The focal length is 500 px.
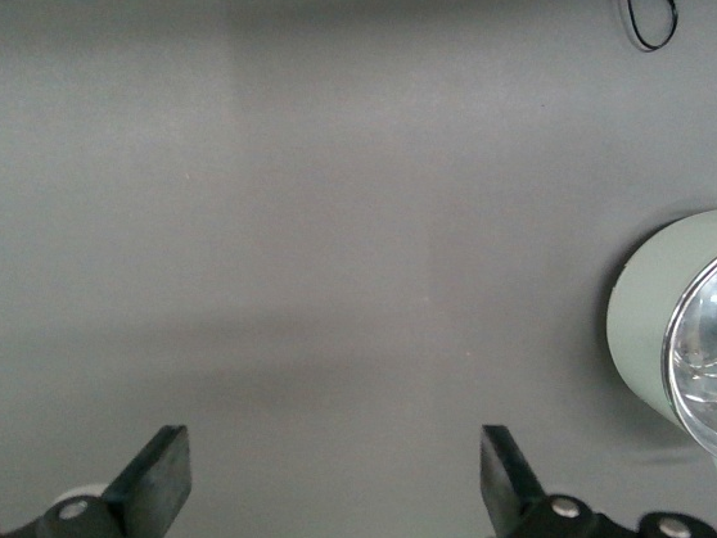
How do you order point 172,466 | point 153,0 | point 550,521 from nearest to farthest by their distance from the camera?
point 550,521 → point 172,466 → point 153,0

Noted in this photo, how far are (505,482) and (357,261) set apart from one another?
18.26 inches

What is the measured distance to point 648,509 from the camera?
0.641 metres

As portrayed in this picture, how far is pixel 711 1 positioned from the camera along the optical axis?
1.706 ft

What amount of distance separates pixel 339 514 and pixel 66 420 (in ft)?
1.215

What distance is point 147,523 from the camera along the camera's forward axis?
0.409 ft

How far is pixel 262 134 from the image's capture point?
1.808ft

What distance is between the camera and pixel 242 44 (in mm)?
532

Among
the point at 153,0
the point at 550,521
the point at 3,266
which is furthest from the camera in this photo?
the point at 3,266

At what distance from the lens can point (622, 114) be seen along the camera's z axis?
1.782ft

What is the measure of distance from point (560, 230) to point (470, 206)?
10.8cm

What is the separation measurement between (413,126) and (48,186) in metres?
0.422

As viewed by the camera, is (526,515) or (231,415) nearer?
(526,515)

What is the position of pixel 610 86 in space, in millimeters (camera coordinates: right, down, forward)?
(275, -199, 537)

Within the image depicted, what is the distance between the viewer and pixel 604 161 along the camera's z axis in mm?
554

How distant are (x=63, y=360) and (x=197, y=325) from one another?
17.6cm

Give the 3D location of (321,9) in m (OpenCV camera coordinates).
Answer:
(-0.039, -0.276, 0.525)

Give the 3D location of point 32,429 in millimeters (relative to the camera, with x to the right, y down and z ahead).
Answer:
(-415, 205, 628)

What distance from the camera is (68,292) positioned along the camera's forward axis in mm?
591

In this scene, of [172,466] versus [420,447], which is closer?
[172,466]

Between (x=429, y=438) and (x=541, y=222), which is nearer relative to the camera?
(x=541, y=222)

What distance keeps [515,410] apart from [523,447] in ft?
0.174

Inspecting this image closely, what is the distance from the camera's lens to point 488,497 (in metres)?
0.138
